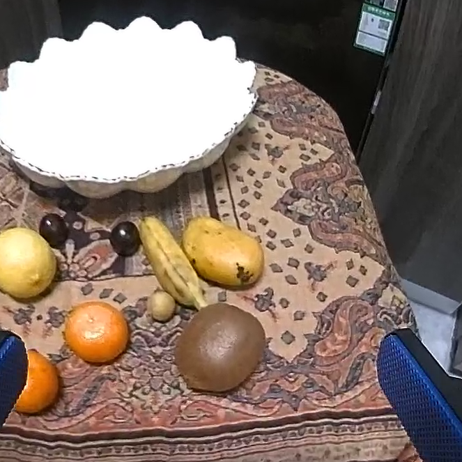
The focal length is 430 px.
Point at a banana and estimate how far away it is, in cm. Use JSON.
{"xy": [170, 263], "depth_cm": 33.6}
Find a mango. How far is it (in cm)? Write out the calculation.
Pixel: (222, 251)
Edge pixels: (181, 239), (263, 270)
Span in the image = √((263 - 181)² + (270 - 239)²) = 88 px
Physical span ≈ 7.2 cm
Distance = focal length · physical span / span in the image = 430 · 7.2 / 88 = 35.2 cm
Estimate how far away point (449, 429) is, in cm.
6.8
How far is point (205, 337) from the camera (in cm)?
27.6
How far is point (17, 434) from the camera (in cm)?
26.2
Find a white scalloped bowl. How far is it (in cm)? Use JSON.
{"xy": [123, 117], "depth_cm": 49.4}
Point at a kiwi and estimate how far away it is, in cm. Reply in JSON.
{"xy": [219, 345], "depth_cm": 27.2}
